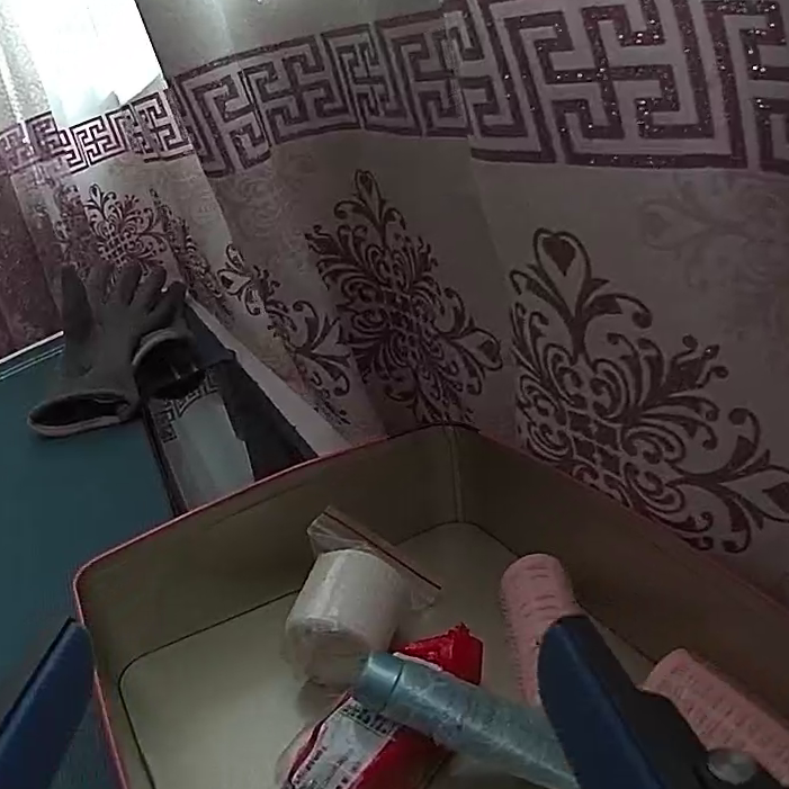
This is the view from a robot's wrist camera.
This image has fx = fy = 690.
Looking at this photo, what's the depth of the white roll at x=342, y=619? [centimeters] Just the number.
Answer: 23.5
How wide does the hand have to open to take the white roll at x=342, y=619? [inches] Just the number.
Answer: 1.4
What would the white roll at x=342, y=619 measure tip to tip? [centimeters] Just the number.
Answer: 5.2
